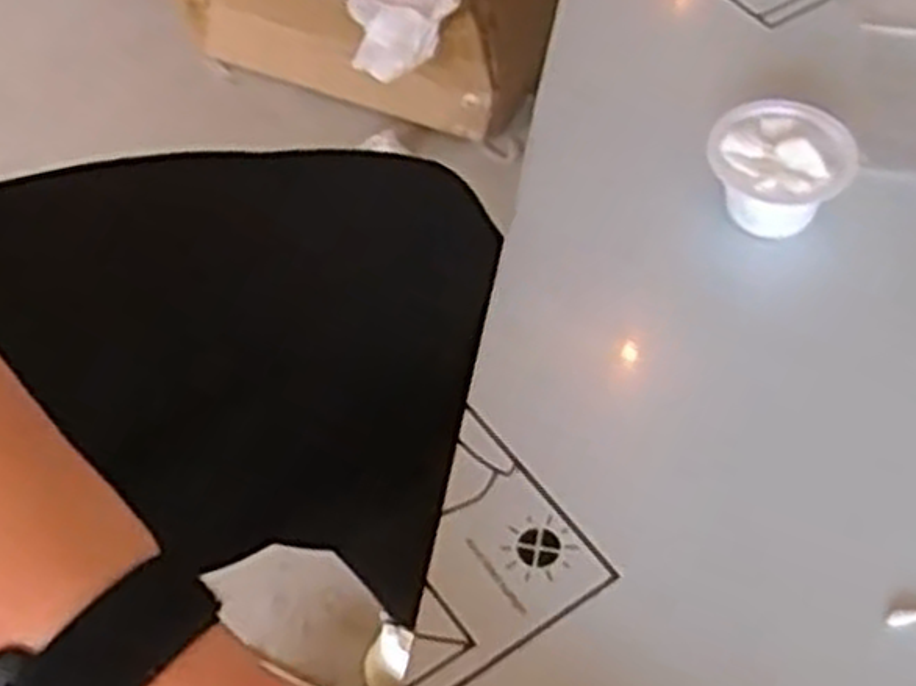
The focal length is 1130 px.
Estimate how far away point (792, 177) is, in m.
0.417
